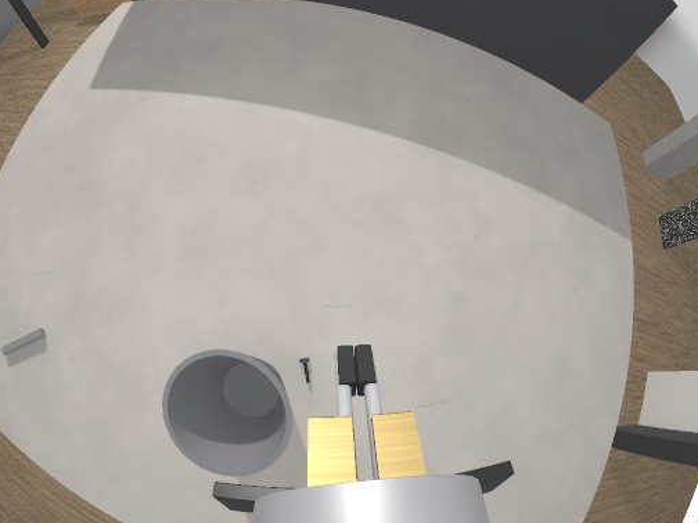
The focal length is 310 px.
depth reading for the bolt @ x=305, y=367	20.6 cm.
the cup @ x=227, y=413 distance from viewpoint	18.3 cm.
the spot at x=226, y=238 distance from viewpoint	22.3 cm.
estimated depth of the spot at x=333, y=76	27.2 cm.
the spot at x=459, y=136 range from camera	27.4 cm.
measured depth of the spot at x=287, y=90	26.1 cm.
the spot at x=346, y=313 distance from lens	22.3 cm.
